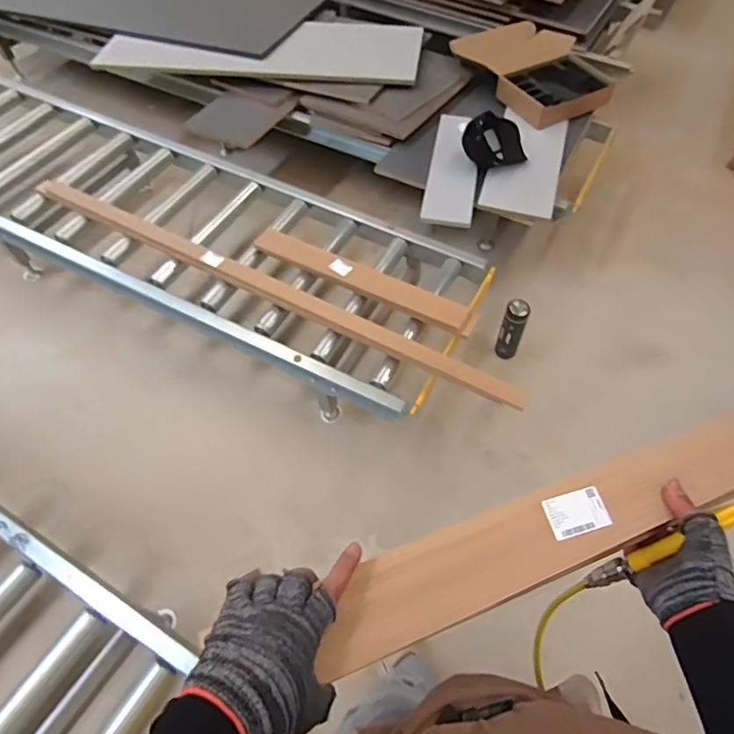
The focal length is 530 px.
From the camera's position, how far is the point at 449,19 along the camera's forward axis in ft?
6.989

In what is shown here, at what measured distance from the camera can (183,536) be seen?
1449 millimetres

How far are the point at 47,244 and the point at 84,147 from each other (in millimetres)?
418

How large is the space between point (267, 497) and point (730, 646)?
3.939 ft

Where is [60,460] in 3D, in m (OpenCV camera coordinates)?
(-0.787, 0.242, 1.460)

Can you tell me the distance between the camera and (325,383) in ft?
4.535

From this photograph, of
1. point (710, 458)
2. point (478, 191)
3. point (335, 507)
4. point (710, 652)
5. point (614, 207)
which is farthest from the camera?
point (614, 207)

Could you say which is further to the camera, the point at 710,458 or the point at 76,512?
the point at 76,512

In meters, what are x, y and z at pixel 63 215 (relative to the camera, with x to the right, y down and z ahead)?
(-0.902, -0.456, 1.681)

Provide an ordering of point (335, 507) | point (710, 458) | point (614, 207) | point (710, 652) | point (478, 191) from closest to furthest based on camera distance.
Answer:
point (710, 652)
point (710, 458)
point (335, 507)
point (478, 191)
point (614, 207)

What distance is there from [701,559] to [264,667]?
14.82 inches

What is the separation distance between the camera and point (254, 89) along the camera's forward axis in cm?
186.1

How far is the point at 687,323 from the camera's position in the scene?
4.800ft

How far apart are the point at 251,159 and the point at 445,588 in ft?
5.967

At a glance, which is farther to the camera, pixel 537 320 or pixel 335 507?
pixel 537 320

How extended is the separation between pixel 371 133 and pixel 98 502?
1.356 m

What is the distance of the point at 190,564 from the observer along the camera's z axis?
1.381 m

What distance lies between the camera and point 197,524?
146.4 centimetres

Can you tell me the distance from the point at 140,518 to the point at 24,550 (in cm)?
35.1

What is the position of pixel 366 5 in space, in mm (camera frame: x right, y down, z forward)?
(5, -1551, 2254)

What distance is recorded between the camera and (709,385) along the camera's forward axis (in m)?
1.433

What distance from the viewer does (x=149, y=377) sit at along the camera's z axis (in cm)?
159.6
